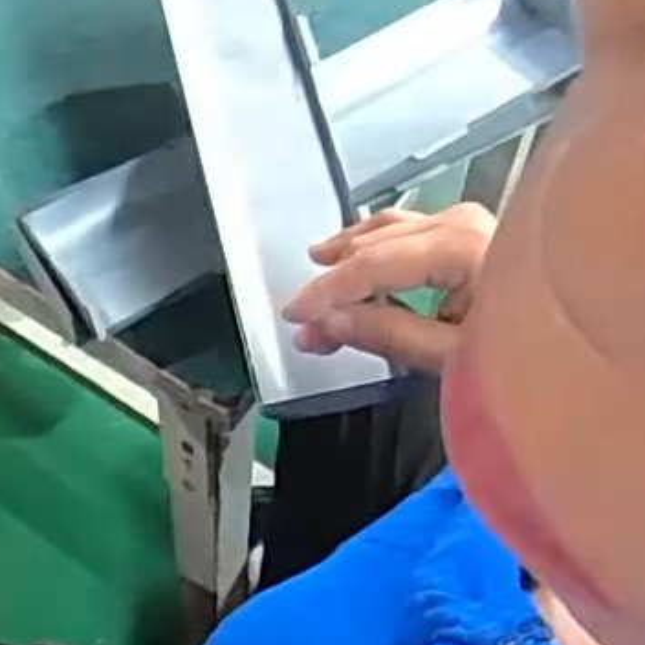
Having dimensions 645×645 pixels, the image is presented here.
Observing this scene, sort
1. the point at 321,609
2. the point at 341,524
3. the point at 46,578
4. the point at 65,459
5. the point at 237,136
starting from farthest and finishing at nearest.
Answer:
1. the point at 65,459
2. the point at 46,578
3. the point at 341,524
4. the point at 237,136
5. the point at 321,609

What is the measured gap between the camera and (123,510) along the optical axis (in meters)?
1.310

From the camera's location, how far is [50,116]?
0.589 meters

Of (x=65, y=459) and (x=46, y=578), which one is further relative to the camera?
(x=65, y=459)

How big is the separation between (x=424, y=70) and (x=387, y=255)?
0.233 meters

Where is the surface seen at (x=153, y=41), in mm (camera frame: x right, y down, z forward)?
(-105, -175, 644)

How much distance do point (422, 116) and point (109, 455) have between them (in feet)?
2.854

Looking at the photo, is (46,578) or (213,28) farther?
(46,578)

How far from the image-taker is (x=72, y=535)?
49.46 inches

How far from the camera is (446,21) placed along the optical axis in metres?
0.605

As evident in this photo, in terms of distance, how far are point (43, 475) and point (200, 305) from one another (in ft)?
2.814

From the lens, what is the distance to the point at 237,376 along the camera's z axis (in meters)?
0.503

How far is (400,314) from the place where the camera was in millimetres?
414

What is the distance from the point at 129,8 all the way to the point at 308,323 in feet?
1.099

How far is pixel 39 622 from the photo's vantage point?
3.781ft

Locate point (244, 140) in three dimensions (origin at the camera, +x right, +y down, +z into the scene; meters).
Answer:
(-0.040, -0.094, 0.539)

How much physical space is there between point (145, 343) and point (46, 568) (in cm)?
77.9

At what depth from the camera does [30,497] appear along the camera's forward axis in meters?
1.270

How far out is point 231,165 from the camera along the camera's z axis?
530 millimetres

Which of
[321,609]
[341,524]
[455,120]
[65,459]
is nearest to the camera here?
[321,609]

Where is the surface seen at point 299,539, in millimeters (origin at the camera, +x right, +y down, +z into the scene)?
(-23, 209, 1026)

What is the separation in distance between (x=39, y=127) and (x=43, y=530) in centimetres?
76.0

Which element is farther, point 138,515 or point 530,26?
point 138,515
